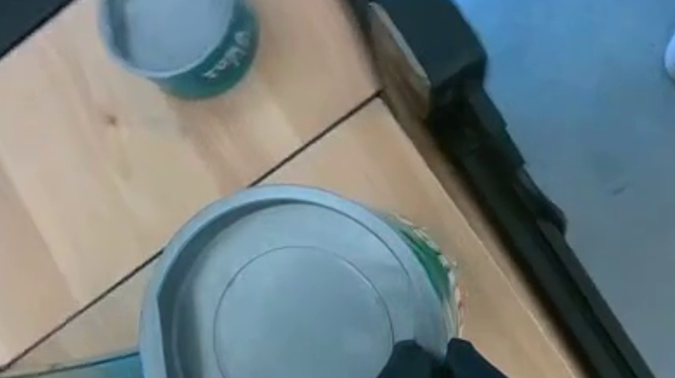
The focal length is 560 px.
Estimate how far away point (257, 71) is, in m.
0.278
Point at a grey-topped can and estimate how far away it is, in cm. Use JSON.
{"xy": [299, 280], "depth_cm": 12.0}
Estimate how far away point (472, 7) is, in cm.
112.8
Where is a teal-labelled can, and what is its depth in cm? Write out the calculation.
Pixel: (181, 28)
Edges: (101, 24), (255, 24)
Apparent size = 255 − 101 = 154 px
Real size ≈ 6.9 cm
Depth = focal length × real size / apparent size = 560 × 6.9 / 154 = 25.1 cm
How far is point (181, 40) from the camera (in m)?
0.252
